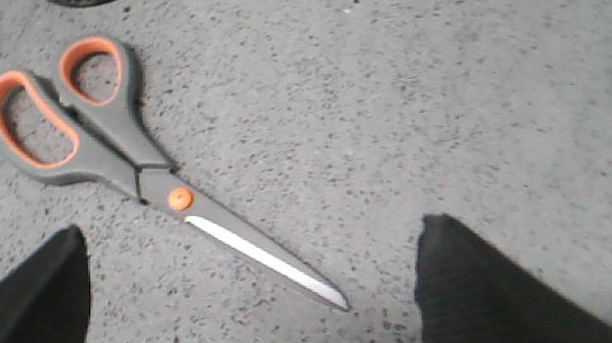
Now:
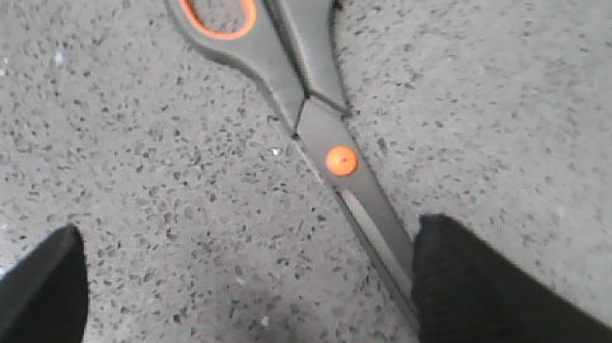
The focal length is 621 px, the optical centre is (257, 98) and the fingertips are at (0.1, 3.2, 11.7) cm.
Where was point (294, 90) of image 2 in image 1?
[126, 170]
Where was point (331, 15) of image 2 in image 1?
[134, 111]
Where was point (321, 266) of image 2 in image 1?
[201, 279]
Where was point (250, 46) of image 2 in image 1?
[83, 159]
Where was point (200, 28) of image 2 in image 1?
[44, 167]
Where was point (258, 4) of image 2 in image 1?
[78, 129]
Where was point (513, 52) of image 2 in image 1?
[271, 70]
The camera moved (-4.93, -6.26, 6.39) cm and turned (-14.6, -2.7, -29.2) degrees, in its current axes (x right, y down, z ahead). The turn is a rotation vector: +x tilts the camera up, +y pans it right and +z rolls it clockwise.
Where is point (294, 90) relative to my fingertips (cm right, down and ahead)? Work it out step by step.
Same point in image 1: (126, 170)
Lens distortion: small
Corrected for the turn = (126, 170) rotated by (14.6, 2.7, 29.2) degrees = (175, -49)
Shift in y = -49 - 90 = -139 px
Pixels from centre = -49 - 98 = -147 px
Depth = (focal length × move down - pixels from centre × move ahead) / shift = (621 × (-6.26) - (-147) × 6.39) / (-139) = (-3887.46 - (-939.33)) / (-139) = -2948.13 / (-139) = 21.2 cm
Right of the camera = (x - centre x) × depth / focal length = (294 - 257) × 21.2 / 621 = 1.3 cm
Down from the camera = (y - centre y) × depth / focal length = (90 - 98) × 21.2 / 621 = -0.3 cm
Offset = (right, down, depth) - fingertips = (1.3, -0.3, 21.2) - (0.1, 3.2, 11.7) = (1.2, -3.5, 9.5) cm
Between the fingers? no
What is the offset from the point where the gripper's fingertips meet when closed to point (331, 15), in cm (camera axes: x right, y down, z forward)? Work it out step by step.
Same point in image 1: (134, 111)
Lens distortion: small
Corrected for the turn = (134, 111) rotated by (14.6, 2.7, 29.2) degrees = (209, -100)
Shift in x = 209 - 331 = -122 px
Pixels from centre = 209 - 257 = -48 px
Depth = (focal length × move right - pixels from centre × move ahead) / shift = (621 × (-4.93) - (-48) × 6.39) / (-122) = (-3061.53 - (-306.72)) / (-122) = -2754.81 / (-122) = 22.6 cm
Right of the camera = (x - centre x) × depth / focal length = (331 - 257) × 22.6 / 621 = 2.7 cm
Down from the camera = (y - centre y) × depth / focal length = (15 - 98) × 22.6 / 621 = -3.0 cm
Offset = (right, down, depth) - fingertips = (2.7, -3.0, 22.6) - (0.1, 3.2, 11.7) = (2.6, -6.2, 10.9) cm
Between the fingers? no
